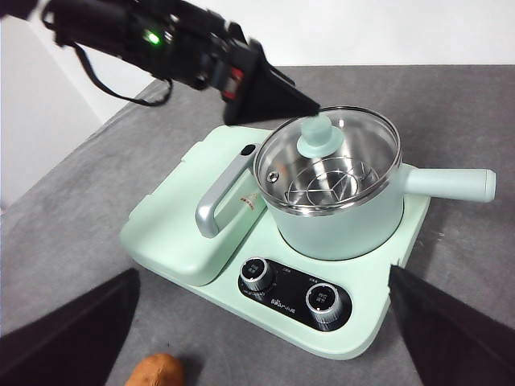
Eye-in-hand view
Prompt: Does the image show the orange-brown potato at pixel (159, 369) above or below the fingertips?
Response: below

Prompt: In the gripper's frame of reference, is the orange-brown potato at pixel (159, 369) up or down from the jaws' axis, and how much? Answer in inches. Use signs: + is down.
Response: 9.6

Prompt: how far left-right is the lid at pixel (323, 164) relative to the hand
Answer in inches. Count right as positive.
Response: 2.5

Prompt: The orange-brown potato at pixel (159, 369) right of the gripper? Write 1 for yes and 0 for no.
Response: 0

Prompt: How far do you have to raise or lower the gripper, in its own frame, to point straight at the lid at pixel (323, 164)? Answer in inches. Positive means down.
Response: 1.6

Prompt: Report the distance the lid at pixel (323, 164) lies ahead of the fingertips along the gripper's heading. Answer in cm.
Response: 26.5

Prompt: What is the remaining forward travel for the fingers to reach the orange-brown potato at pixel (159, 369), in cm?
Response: 18.9

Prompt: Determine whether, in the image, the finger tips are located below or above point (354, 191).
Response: below

